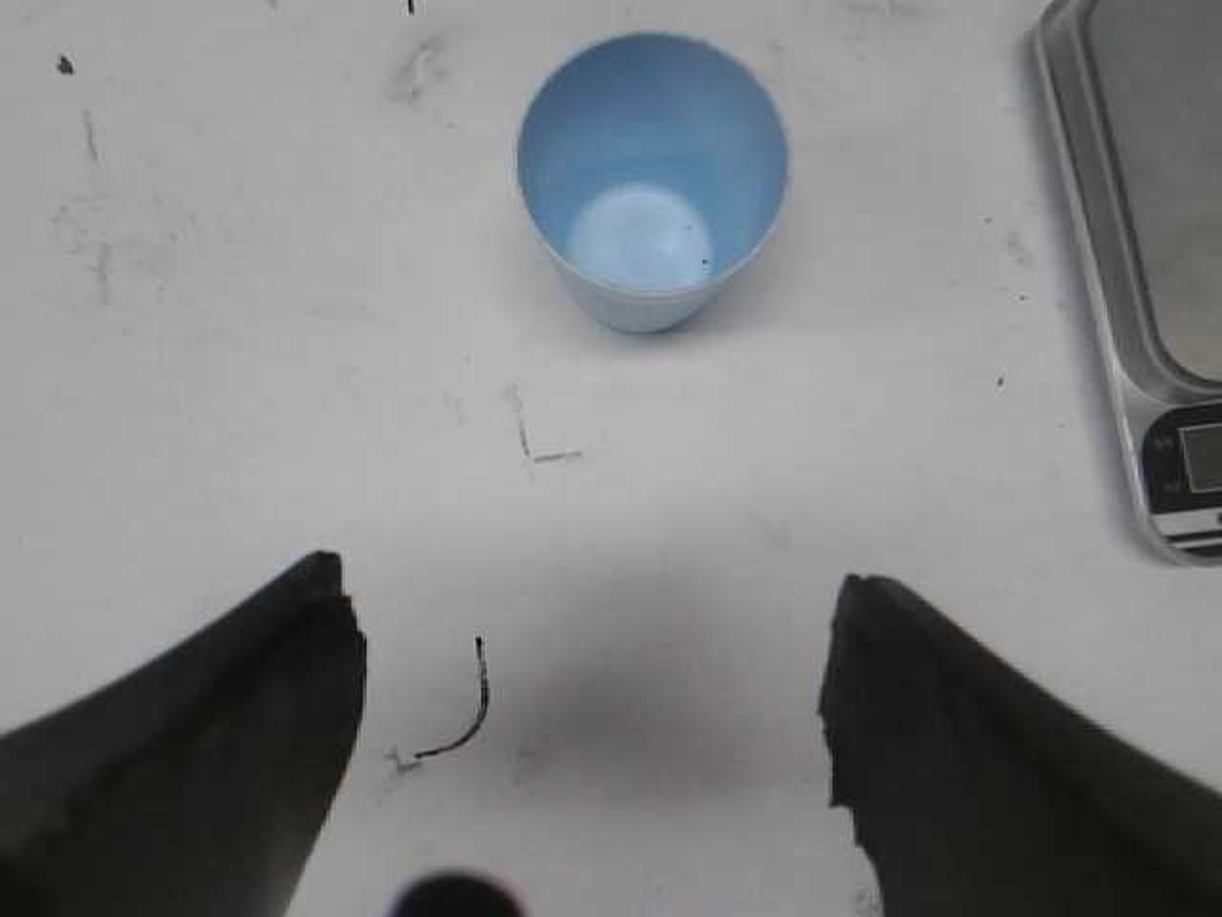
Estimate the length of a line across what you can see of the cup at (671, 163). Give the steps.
Real span ≈ 8.9 cm
Opposite edges: (540, 240), (773, 104)
Apparent span = √((773 − 540)² + (240 − 104)²) = 270 px
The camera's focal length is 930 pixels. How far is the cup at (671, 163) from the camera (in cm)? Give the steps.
Distance = focal length × real span / apparent span = 930 × 8.9 / 270 = 30.7 cm
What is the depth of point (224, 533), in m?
0.315
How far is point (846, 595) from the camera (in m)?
0.111
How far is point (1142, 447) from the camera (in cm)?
30.6
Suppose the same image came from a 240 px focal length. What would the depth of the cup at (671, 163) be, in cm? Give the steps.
Distance = focal length × real span / apparent span = 240 × 8.9 / 270 = 7.9 cm
